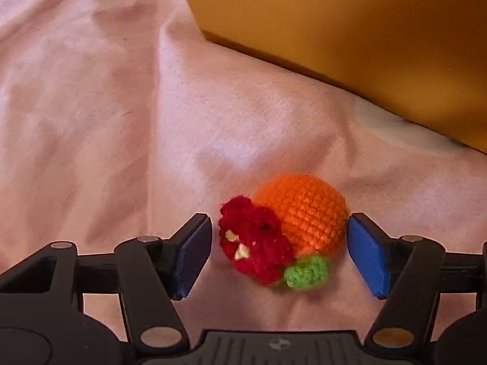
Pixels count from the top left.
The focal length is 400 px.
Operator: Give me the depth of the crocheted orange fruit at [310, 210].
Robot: 14.9 centimetres.
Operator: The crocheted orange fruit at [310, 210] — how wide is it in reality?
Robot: 3.7 centimetres.
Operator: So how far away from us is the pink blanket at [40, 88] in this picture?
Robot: 19.3 centimetres.
